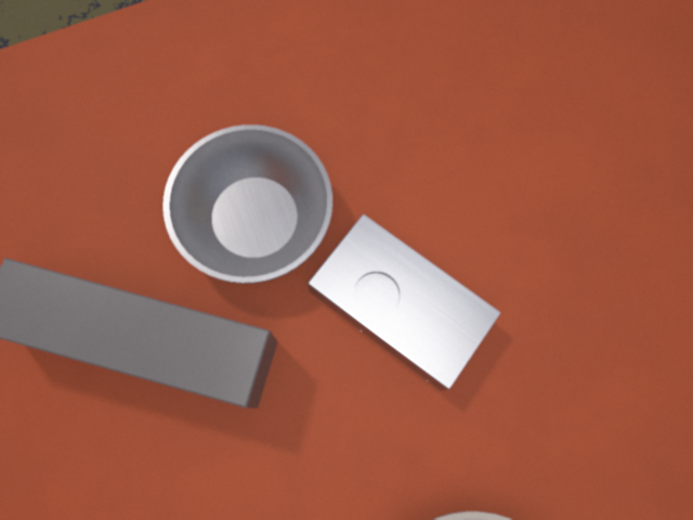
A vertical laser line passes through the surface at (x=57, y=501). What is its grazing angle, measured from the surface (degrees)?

90

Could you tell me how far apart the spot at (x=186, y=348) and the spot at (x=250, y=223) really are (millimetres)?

90

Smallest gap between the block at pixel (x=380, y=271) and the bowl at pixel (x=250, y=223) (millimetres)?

8

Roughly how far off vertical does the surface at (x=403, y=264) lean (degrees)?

90

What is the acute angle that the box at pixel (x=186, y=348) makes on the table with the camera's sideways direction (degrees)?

15

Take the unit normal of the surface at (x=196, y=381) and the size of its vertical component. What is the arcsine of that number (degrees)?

90

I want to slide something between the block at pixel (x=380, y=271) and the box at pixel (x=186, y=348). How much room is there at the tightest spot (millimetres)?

33

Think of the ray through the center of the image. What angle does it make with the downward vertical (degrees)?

15

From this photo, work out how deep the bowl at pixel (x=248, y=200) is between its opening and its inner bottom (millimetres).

26

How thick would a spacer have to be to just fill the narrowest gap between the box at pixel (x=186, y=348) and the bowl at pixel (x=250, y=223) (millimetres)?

21

